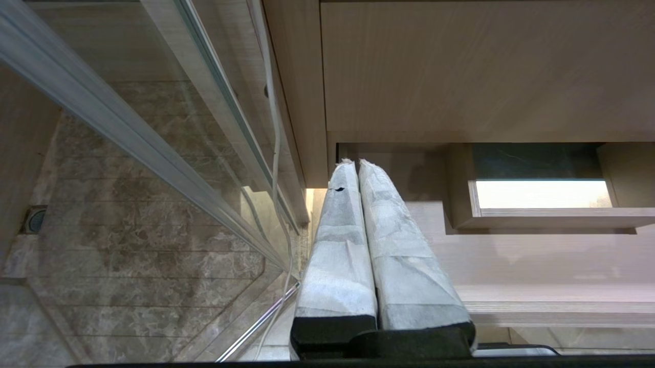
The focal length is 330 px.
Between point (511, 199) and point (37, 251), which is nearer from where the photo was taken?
point (511, 199)

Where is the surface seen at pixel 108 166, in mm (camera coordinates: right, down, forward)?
(-639, -65, 988)

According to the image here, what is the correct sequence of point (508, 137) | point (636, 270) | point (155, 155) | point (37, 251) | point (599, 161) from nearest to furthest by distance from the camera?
1. point (155, 155)
2. point (508, 137)
3. point (636, 270)
4. point (599, 161)
5. point (37, 251)

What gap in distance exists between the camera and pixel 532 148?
0.815 meters

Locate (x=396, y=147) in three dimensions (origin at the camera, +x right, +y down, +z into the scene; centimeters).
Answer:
(16.9, -9.4, 75.7)

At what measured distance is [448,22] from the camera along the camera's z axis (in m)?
0.336

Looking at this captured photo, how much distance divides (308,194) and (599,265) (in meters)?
0.653

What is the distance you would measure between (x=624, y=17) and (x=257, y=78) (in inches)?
14.90

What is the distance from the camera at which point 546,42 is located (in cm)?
36.2

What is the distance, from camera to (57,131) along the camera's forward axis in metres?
1.036

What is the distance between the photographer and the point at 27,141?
96.2cm

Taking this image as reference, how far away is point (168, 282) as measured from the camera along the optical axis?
0.872m

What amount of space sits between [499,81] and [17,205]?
1221 mm

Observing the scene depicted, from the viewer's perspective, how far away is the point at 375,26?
34.2 centimetres

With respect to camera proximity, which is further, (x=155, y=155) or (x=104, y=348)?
(x=104, y=348)

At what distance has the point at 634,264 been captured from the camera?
69.6 cm

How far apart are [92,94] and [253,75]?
0.216 meters

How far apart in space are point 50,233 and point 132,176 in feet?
0.859

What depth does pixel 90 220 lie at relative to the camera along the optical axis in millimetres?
934

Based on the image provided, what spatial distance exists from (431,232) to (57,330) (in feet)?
3.137

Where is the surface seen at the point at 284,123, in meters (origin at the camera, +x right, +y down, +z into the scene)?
(-0.054, -0.091, 0.462)

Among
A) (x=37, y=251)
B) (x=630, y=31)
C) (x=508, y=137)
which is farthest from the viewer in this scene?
(x=37, y=251)

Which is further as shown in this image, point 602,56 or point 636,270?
point 636,270
